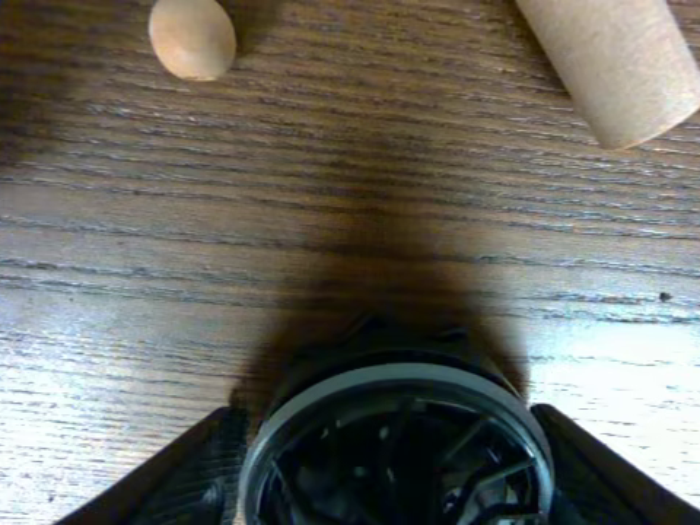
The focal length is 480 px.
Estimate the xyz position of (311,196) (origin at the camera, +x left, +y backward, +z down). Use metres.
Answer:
(0.007, -0.084, -0.012)

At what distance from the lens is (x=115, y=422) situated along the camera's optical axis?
0.330 ft

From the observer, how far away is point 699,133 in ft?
0.255

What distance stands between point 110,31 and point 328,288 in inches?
2.14

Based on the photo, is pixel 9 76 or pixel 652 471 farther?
pixel 652 471

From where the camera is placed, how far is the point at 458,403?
2.71 inches

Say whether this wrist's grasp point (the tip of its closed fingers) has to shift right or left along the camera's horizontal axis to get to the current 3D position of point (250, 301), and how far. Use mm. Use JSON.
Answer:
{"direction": "left", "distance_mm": 25}

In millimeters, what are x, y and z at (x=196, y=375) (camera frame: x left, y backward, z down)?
(30, -97, 22)

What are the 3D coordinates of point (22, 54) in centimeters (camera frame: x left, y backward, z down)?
(5.1, -7.8, -3.3)

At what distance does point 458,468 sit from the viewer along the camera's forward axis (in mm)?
71

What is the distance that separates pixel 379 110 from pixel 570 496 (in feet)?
0.230

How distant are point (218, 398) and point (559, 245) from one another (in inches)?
2.90

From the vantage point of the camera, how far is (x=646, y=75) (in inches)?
2.35

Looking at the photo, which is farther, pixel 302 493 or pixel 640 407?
pixel 640 407

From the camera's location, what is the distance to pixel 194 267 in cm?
8.9

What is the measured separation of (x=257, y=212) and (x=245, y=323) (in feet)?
0.072

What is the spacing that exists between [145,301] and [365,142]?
0.051 metres

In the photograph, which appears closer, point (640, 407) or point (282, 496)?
point (282, 496)

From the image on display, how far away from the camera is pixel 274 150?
8.2 cm

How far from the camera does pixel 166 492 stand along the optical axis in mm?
66

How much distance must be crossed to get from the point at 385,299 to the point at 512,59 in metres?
0.047

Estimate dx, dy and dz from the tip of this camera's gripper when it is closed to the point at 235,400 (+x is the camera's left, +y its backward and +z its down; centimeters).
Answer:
(3.0, -0.3, -0.6)

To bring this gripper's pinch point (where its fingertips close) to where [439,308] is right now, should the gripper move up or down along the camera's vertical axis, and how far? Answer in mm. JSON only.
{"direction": "up", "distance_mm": 25}

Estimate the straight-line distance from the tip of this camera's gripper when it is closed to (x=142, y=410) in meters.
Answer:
0.049

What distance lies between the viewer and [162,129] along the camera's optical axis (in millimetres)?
81
